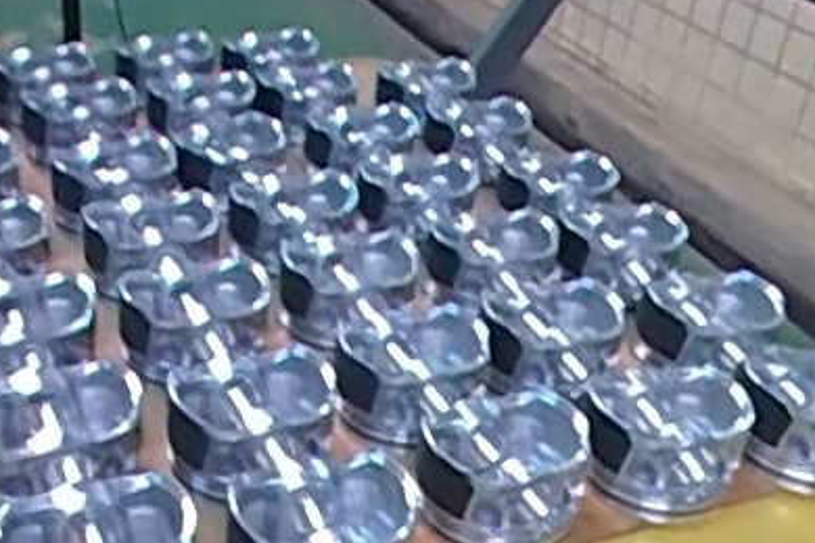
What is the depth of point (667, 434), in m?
0.594
